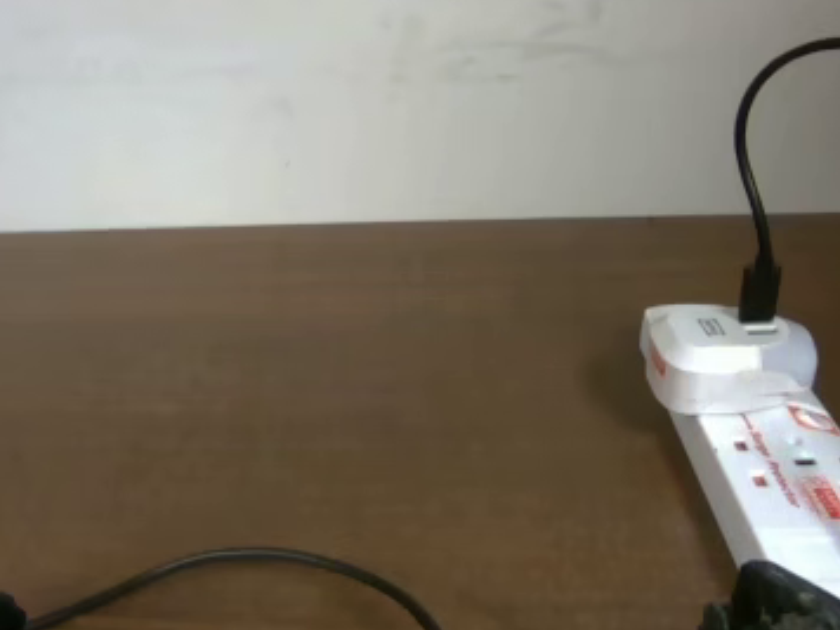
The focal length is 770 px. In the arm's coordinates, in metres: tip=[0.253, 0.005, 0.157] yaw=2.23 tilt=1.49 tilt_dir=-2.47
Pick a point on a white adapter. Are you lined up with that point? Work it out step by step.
White adapter: pixel (801, 501)
Spot straight below the gripper: below the picture
Offset right in the picture ~ 0.163 m
Offset up in the picture ~ 0.162 m
Picture right, in the arm's axes = (cos(yaw), sin(yaw)) = (cos(2.23), sin(2.23)) = (-0.612, 0.790)
Picture up, in the arm's axes = (-sin(yaw), cos(yaw)) = (-0.790, -0.612)
Move = offset right * picture right + offset up * picture up = 0.163 * (-0.612, 0.790) + 0.162 * (-0.790, -0.612) = (-0.228, 0.030) m
New position = tip + move = (0.253, 0.005) + (-0.228, 0.030) = (0.025, 0.035) m
Length of the move = sqrt((-0.228)**2 + 0.030**2) = 0.230 m
Lined up (within 0.02 m)? 0.230 >= 0.02, so no
